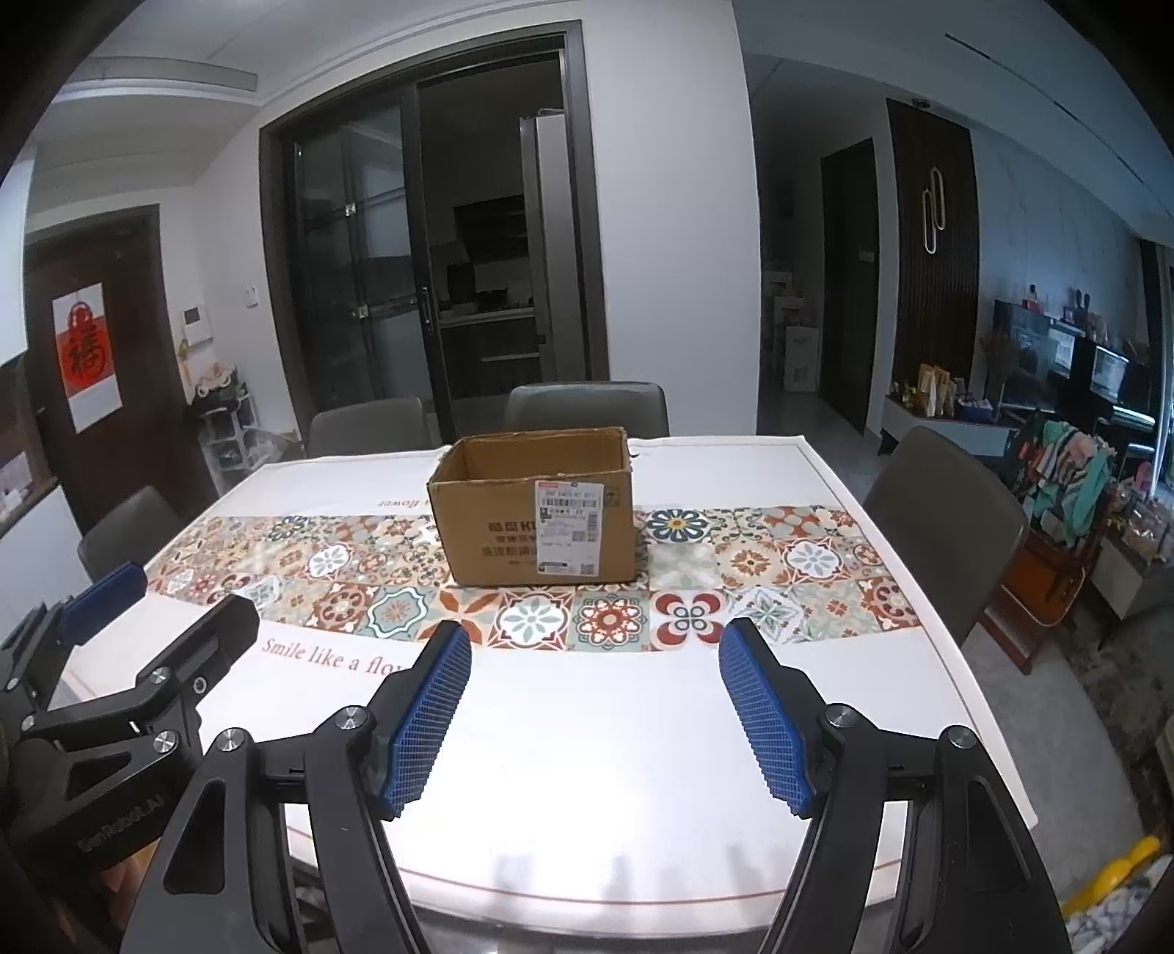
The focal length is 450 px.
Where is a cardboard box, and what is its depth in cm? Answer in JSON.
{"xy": [486, 485], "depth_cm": 48.3}
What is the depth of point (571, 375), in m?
1.856
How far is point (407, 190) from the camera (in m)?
1.415
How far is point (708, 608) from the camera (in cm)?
49.8
